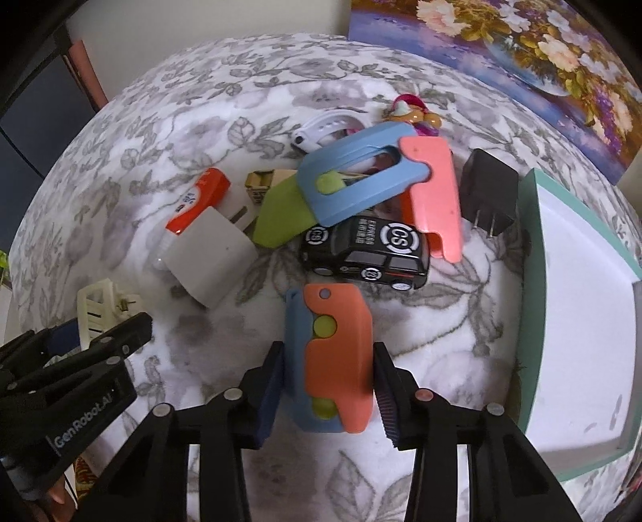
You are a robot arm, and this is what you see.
**Question:** real length of the black toy car, in mm?
**Answer:** Approximately 68 mm.

**Question:** Let's figure out how wide the black toy car is. (Unit: mm)
**Answer:** Approximately 33 mm.

**Question:** Roughly how far is the black plug @ 489,184 from the black toy car @ 364,249 in the actual scene, in mm?
**Answer:** Approximately 105 mm.

